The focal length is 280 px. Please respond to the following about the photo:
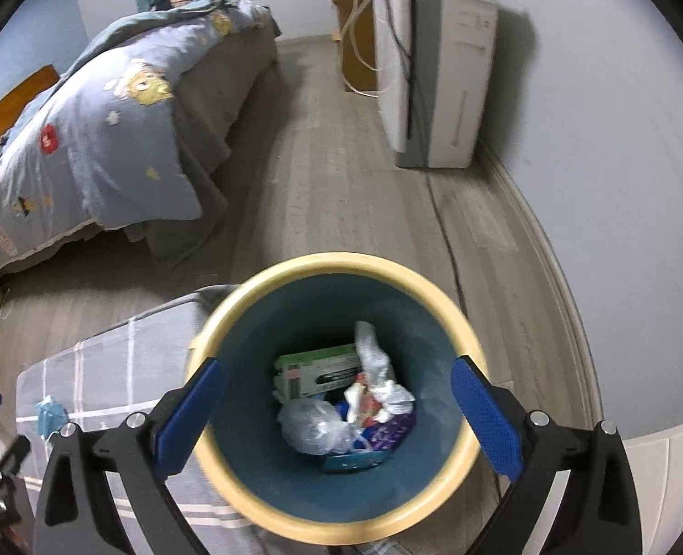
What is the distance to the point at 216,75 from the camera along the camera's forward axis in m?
0.648

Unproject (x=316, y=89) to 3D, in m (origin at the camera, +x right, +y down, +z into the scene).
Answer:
(-0.119, -0.928, 1.159)

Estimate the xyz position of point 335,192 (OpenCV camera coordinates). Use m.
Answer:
(-0.015, -0.222, 0.714)

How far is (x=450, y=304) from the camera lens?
0.776 ft

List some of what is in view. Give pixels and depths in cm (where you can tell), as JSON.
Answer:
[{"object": "white appliance", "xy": [432, 71], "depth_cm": 49.8}, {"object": "white tissue", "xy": [373, 350], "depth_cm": 33.7}, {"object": "yellow-rimmed teal trash bin", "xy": [341, 266], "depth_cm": 27.0}, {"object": "crumpled foil tray", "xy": [52, 418]}, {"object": "green box", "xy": [316, 373], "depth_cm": 36.4}]

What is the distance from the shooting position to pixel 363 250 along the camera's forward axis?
60.8cm

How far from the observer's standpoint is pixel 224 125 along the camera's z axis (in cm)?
75.0

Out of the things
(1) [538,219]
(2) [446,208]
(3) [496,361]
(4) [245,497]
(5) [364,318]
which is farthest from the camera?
(2) [446,208]

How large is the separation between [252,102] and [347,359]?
1313 mm

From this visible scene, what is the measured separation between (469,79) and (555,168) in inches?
11.60

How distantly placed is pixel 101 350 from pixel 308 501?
32.3 cm

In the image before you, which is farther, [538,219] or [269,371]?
[538,219]

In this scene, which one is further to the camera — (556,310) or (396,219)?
(396,219)

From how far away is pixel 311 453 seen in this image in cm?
32.0

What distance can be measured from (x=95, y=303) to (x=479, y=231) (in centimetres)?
107.1

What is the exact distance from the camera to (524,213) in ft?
1.844

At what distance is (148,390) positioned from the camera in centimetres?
24.0

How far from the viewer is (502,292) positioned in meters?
0.528
